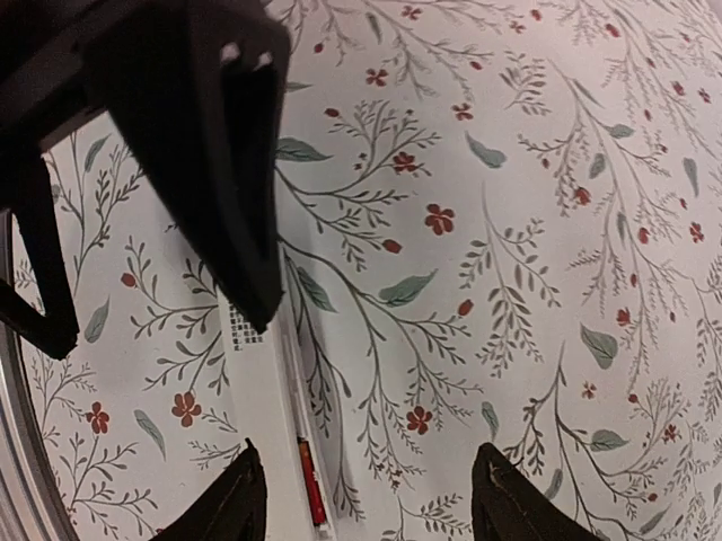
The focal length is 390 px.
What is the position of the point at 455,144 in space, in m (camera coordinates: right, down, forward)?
(0.052, -0.069, 0.204)

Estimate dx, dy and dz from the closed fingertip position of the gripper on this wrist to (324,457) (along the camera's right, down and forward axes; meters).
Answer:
(-0.021, 0.045, 0.087)

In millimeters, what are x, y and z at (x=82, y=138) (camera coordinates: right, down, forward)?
(-185, -86, 198)

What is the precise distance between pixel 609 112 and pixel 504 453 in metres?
0.230

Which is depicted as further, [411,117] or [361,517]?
[411,117]

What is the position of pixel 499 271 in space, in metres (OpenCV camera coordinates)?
(0.072, 0.002, 0.195)

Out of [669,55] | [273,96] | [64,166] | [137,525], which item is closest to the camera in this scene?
[273,96]

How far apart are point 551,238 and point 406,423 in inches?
5.03

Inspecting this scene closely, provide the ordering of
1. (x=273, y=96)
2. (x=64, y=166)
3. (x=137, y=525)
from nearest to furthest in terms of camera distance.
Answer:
(x=273, y=96)
(x=137, y=525)
(x=64, y=166)

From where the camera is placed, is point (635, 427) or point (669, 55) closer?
point (635, 427)

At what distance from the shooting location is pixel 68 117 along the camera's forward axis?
8.9 cm

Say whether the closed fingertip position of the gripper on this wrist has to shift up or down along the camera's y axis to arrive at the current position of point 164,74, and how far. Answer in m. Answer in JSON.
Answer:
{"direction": "up", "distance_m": 0.082}

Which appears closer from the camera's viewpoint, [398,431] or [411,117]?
[398,431]

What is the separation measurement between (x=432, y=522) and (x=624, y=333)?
15.7cm

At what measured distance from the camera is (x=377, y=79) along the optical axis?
0.682 feet

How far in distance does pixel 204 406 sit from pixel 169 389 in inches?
0.86

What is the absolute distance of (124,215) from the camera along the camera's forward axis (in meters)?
0.193

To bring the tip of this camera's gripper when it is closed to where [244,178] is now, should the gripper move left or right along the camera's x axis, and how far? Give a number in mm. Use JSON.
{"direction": "left", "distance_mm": 32}

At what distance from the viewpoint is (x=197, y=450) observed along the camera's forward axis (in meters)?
0.178

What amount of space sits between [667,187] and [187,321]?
0.317 metres

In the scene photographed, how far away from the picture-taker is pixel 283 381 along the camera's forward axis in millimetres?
161

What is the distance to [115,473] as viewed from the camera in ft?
0.567

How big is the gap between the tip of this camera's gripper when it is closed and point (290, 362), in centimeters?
8.3

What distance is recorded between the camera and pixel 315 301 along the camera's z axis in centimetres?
19.0

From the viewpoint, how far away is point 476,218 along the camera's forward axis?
19.8 centimetres

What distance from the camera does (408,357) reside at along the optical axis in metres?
0.188
